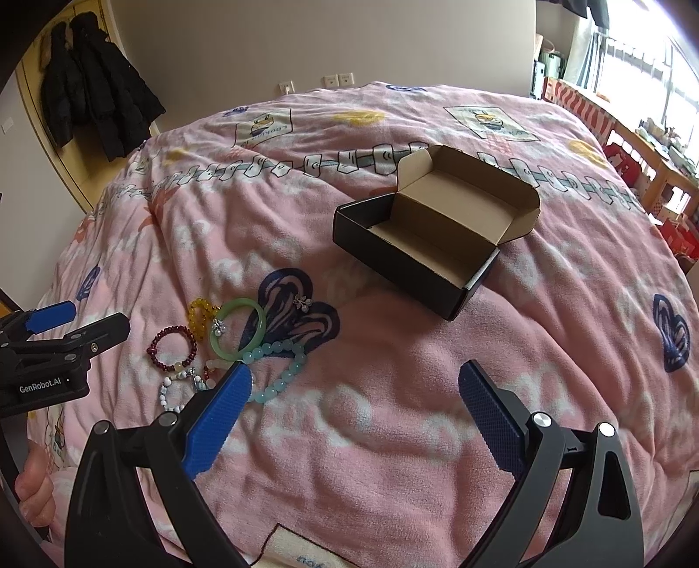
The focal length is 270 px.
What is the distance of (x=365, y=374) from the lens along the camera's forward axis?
228 millimetres

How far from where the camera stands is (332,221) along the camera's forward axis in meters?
0.338

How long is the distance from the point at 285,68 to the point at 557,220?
1.737 m

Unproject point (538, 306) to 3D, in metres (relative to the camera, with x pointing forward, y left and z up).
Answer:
(0.231, -0.194, -0.019)

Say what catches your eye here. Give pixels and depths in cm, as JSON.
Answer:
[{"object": "open box", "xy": [437, 244], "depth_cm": 30.1}]

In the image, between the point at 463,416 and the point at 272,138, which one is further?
the point at 272,138

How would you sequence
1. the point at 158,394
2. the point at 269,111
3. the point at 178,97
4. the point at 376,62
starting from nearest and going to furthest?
1. the point at 158,394
2. the point at 269,111
3. the point at 376,62
4. the point at 178,97

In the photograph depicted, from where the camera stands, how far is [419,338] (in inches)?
9.12

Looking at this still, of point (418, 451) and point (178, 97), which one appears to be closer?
point (418, 451)

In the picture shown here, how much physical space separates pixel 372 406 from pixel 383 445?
3.6cm

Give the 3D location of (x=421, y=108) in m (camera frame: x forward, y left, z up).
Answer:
(0.515, -0.163, 0.424)

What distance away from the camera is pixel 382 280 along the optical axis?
0.279m

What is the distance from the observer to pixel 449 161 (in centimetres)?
33.6

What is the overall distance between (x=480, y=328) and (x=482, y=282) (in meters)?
0.058

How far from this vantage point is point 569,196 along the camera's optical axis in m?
0.309

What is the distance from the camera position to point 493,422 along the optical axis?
0.252 ft

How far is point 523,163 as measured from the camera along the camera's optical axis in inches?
14.30

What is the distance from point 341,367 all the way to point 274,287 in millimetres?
121
